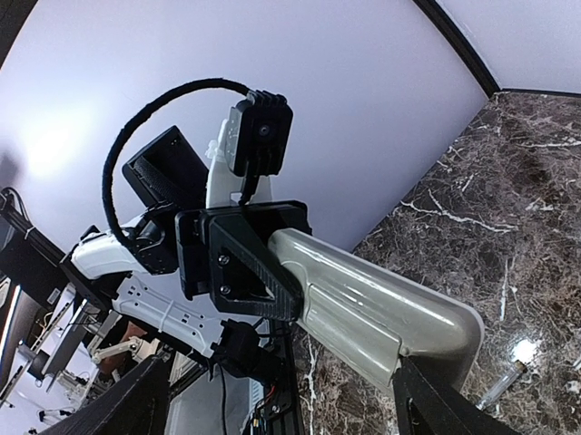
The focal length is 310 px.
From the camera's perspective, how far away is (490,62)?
517 mm

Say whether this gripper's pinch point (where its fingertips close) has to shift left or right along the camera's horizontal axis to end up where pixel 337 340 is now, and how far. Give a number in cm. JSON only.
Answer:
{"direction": "right", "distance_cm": 2.3}

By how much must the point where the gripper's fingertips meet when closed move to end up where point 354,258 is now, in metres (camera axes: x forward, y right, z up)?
(0.041, 0.032, 0.034)

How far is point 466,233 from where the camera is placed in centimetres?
41.7

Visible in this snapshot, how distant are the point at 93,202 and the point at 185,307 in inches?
13.46

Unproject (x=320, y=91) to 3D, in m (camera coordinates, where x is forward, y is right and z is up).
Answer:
(0.577, 0.075, 0.252)

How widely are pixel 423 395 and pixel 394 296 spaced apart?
3.8 cm

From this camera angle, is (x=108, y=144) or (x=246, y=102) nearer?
(x=246, y=102)

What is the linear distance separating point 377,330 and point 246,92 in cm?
16.3

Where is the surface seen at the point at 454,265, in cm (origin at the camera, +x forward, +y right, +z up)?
(40.0, 24.9, -6.7)

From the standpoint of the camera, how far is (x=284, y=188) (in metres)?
0.637

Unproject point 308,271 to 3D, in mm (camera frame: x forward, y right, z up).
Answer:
(147, 13, -25)

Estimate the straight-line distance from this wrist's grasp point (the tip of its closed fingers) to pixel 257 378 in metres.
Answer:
0.491

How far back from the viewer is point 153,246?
298 millimetres

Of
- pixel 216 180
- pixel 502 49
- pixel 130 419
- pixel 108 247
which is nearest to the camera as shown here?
pixel 130 419

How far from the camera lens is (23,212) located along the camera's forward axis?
1.996 feet

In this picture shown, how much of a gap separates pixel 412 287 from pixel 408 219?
49.2 centimetres

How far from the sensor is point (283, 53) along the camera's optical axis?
1.796 ft

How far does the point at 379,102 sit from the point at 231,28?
13.17 inches

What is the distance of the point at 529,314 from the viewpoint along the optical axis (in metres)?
0.257

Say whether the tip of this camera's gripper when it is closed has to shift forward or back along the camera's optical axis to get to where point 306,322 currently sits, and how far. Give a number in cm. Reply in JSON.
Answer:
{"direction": "forward", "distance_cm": 5.4}

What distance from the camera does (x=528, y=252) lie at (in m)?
0.302

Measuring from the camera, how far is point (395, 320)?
0.100 metres

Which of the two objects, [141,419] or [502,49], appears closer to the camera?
[141,419]

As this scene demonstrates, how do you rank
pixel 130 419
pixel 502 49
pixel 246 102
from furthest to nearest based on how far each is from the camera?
pixel 502 49 → pixel 246 102 → pixel 130 419

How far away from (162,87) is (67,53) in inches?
9.87

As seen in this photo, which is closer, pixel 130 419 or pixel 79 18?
pixel 130 419
